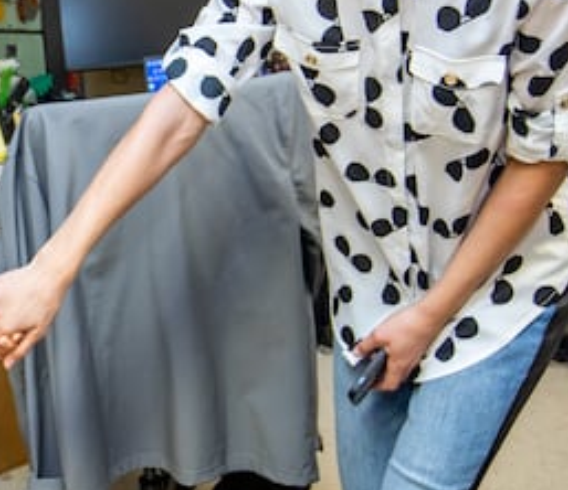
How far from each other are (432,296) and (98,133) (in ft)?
2.06

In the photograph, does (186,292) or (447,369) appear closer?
(447,369)

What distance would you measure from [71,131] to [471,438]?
768 mm

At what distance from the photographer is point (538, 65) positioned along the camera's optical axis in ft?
3.94

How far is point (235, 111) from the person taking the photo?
5.48 ft

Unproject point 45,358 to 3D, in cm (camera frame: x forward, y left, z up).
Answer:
(168, 40, -19)

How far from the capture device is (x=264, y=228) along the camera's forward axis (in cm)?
173

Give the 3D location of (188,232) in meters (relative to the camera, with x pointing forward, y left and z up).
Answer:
(1.68, 0.16, 0.02)

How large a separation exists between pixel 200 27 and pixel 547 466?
1.50 meters

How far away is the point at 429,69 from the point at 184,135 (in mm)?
340

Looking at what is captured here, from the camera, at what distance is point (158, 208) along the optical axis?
1658mm

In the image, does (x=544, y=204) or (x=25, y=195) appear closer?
(x=544, y=204)

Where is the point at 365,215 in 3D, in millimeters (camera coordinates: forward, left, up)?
(1391, -109, 41)

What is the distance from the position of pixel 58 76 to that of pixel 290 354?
143 cm

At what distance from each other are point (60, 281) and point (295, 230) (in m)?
0.57

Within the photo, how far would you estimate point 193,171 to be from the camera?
1658 millimetres

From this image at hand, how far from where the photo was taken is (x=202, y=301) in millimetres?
1723

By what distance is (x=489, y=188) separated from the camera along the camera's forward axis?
1318 mm

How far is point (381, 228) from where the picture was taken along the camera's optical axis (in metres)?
1.38

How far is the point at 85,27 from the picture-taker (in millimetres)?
2746

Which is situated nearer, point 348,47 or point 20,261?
point 348,47
